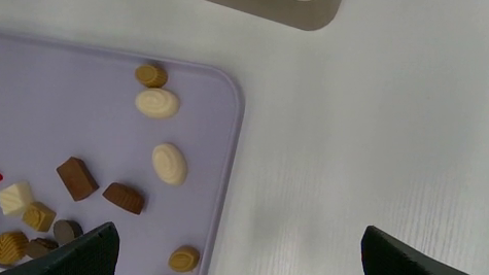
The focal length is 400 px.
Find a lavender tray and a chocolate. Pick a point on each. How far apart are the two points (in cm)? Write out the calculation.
Lavender tray: pixel (45, 102), depth ≈ 38.1 cm
Chocolate: pixel (73, 172), depth ≈ 35.5 cm
Difference across the image ≈ 7.8 cm
Depth difference = 38.1 - 35.5 = 2.6 cm
Distance = sqrt(difference across the image^2 + depth difference^2) = sqrt(7.8^2 + 2.6^2) = 8.2 cm
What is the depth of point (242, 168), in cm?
34.1
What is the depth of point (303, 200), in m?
0.33
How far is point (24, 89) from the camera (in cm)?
38.7
